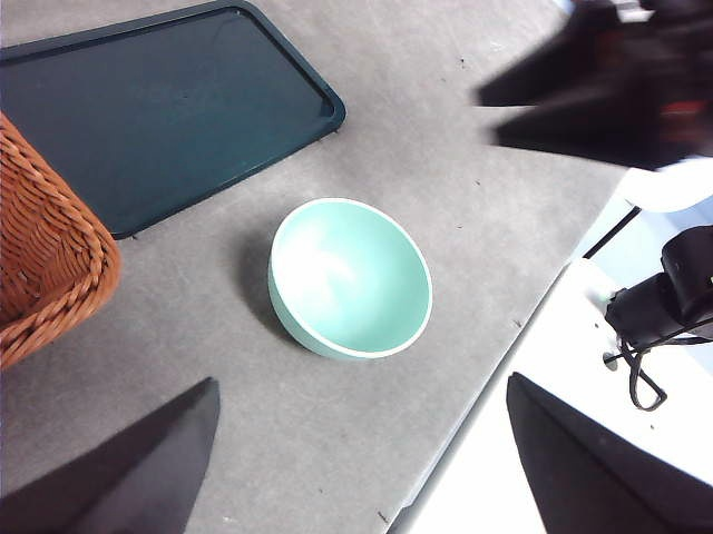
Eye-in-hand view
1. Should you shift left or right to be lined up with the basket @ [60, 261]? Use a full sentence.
Measured against the claw, the basket lies left.
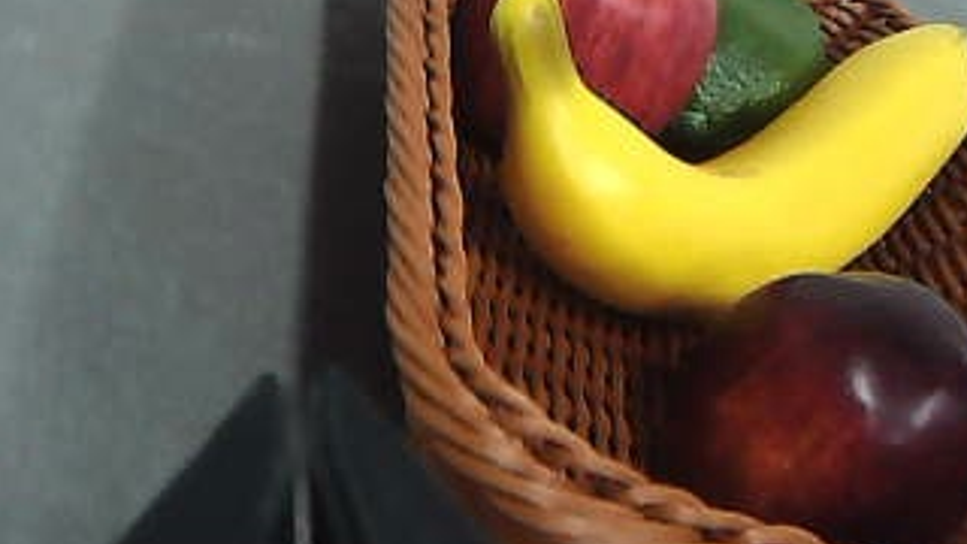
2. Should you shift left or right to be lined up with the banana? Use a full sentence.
Measured against the claw, the banana lies right.
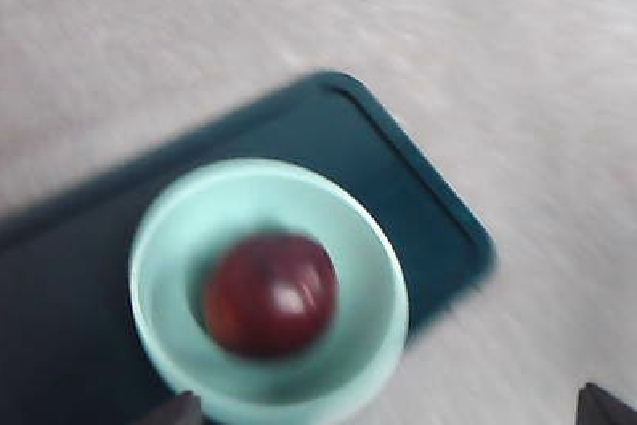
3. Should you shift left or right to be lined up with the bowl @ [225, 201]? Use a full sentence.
Measured against the claw, the bowl lies left.
